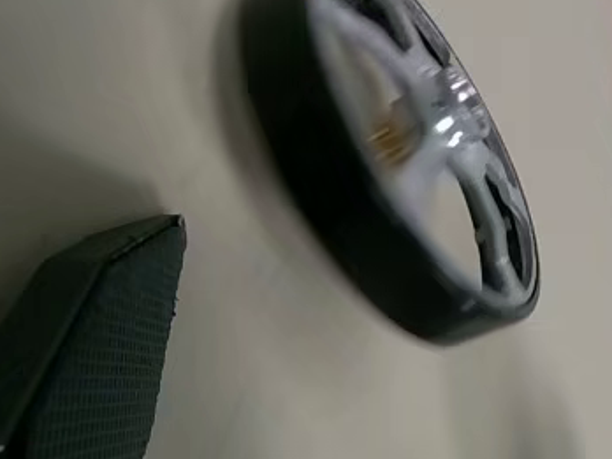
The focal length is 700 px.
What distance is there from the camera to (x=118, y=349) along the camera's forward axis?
76 millimetres

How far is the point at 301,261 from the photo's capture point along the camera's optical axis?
12.9cm

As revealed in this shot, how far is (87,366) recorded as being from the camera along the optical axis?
0.226 ft

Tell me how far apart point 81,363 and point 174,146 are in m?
0.046

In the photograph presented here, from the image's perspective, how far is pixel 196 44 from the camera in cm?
11.3

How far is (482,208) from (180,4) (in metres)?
0.084

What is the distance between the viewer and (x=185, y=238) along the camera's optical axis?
4.04 inches

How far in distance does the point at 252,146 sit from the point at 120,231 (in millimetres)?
36

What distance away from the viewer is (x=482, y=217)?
6.32 inches

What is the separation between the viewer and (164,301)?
9.0 centimetres

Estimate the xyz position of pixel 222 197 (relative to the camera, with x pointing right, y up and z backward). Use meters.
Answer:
(-0.013, 0.005, -0.114)

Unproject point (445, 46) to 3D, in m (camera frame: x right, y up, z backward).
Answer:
(0.033, 0.044, -0.161)

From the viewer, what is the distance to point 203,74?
0.372 feet

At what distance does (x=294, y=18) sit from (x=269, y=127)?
0.019m

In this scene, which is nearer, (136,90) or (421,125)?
(136,90)

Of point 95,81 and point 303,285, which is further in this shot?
point 303,285

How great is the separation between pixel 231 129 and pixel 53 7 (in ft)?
0.117

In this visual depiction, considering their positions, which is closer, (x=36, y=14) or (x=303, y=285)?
(x=36, y=14)

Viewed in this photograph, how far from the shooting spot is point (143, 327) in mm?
84

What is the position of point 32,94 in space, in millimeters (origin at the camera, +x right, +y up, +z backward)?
(-34, 17, -88)
